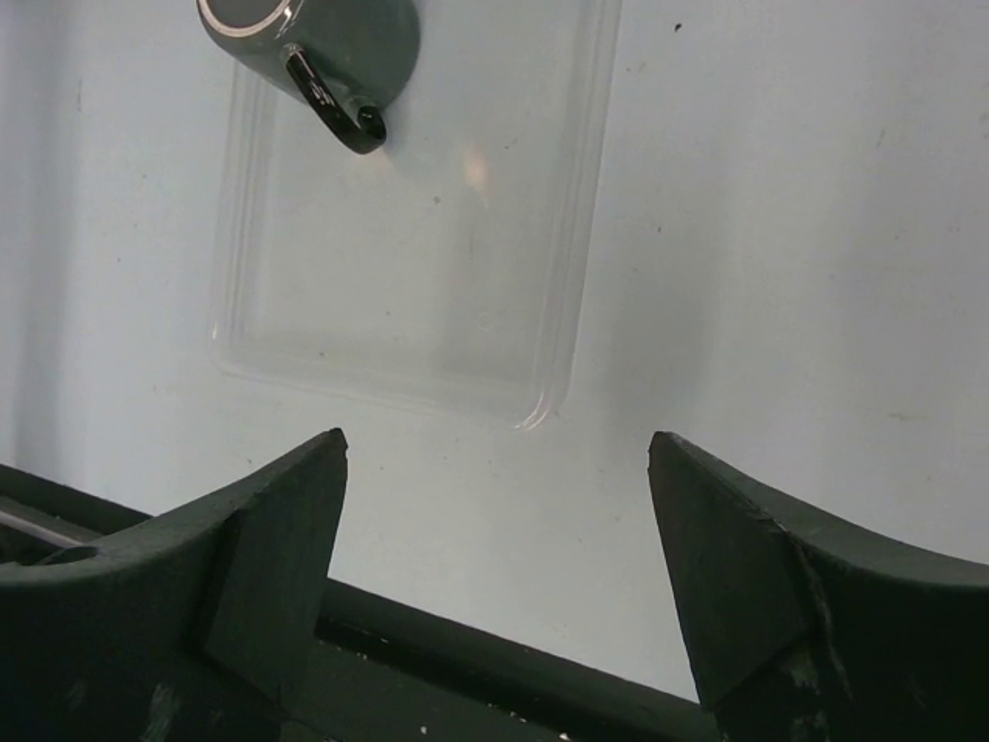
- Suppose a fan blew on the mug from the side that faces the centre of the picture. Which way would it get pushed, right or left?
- Left.
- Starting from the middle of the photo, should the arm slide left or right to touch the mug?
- Left.
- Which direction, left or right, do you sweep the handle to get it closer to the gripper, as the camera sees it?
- Right.
